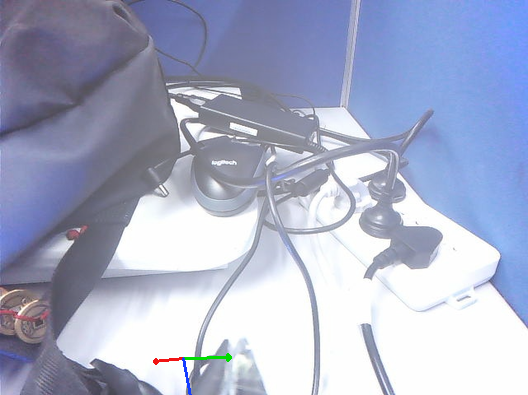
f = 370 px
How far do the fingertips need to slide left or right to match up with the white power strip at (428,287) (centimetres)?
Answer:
13.1 cm right
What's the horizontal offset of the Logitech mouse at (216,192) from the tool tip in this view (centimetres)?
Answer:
3.6 cm left
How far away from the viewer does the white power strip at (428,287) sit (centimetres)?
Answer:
29.8 cm
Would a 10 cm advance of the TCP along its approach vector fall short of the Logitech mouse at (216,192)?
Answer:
Yes
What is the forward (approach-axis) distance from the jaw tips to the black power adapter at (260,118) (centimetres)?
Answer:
33.0 cm
